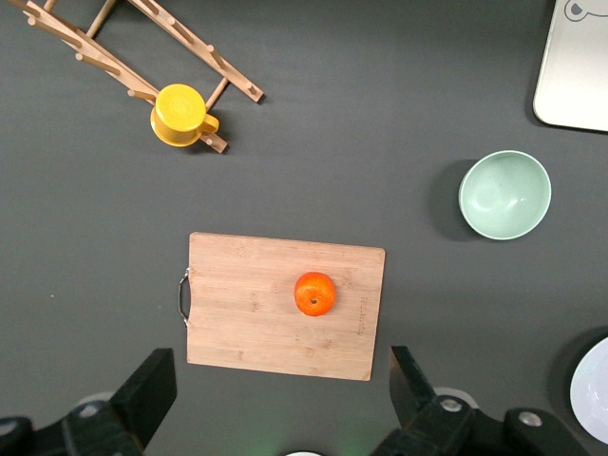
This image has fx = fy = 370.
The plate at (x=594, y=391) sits 0.625 m from the camera.
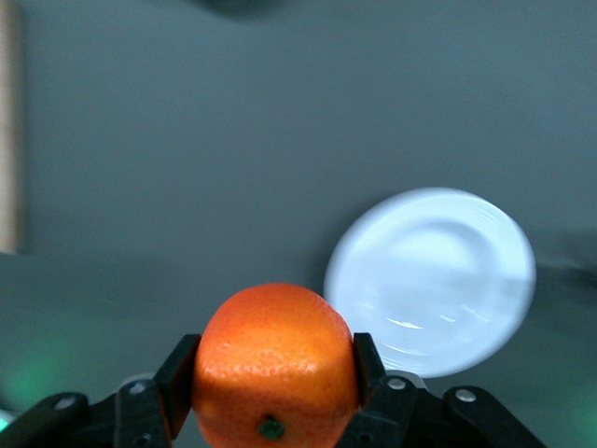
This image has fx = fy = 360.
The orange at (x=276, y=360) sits 0.124 m from the camera.
